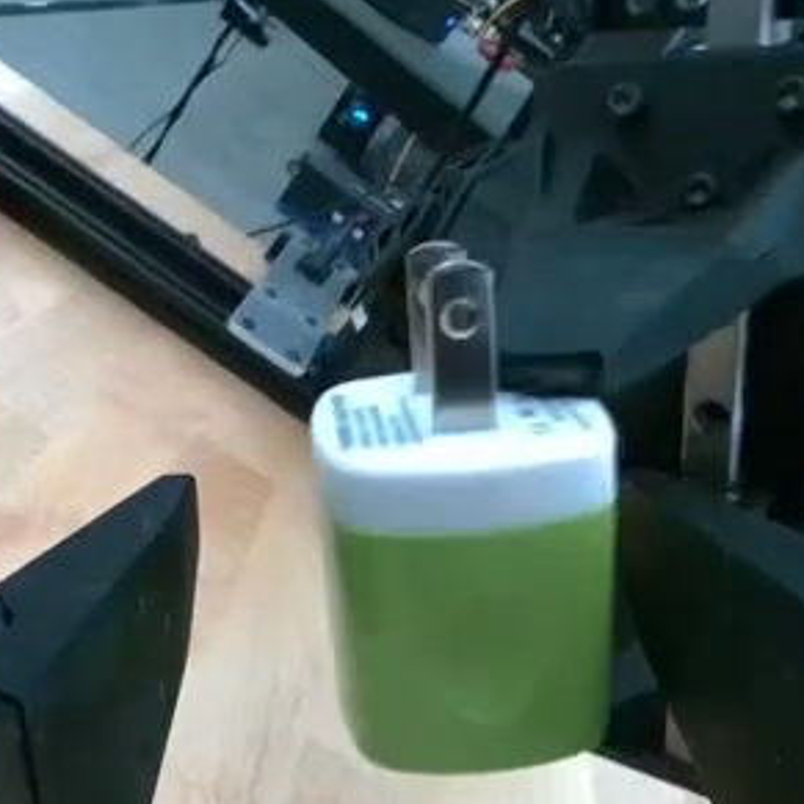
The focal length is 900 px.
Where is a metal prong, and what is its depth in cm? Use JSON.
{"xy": [462, 283], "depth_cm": 9.0}
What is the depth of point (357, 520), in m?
0.088
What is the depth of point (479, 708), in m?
0.090
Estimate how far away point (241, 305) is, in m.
0.509
